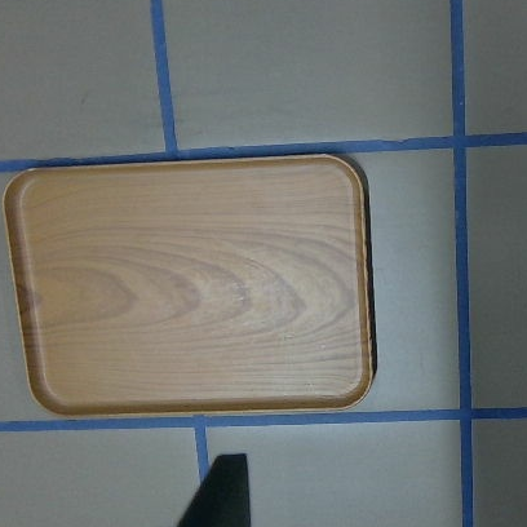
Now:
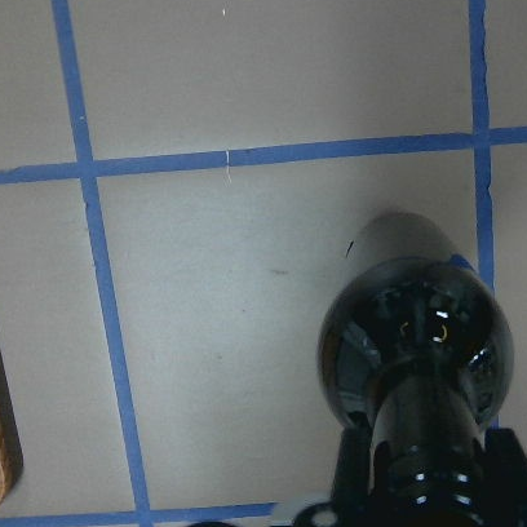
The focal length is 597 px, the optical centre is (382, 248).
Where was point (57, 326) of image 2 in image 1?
[420, 260]
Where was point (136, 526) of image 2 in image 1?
[458, 421]
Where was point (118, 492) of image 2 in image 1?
[448, 393]
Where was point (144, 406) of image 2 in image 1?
[477, 324]
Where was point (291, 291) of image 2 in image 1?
out of view
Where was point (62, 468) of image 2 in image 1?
[407, 372]
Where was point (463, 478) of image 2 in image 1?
moved
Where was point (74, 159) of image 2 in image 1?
[451, 134]
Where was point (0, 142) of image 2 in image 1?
[398, 120]
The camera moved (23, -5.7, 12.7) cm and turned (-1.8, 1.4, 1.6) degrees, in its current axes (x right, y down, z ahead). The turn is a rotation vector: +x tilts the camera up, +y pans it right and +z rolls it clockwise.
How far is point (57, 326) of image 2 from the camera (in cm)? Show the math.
Match in image 1: (420, 260)
Lens distortion: small
Without the rotation = (420, 260) rotated by (1.8, -1.4, -1.6) degrees = (405, 240)
Parallax in x = 405 - 57 = 348 px
Pixels from centre = 405 - 382 = 23 px
Depth = (focal length · move right - pixels from centre · move ahead) / parallax = (597 · 23 - 23 · 12.7) / 348 = (13731 - 292.1) / 348 = 13438.9 / 348 = 38.6 cm
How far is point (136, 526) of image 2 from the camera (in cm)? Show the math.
Match in image 1: (458, 421)
Lens distortion: small
Without the rotation = (458, 421) rotated by (1.8, -1.4, -1.6) degrees = (447, 398)
Parallax in x = 447 - 136 = 311 px
Pixels from centre = 447 - 382 = 65 px
Depth = (focal length · move right - pixels from centre · move ahead) / parallax = (597 · 23 - 65 · 12.7) / 311 = (13731 - 825.5) / 311 = 12905.5 / 311 = 41.5 cm
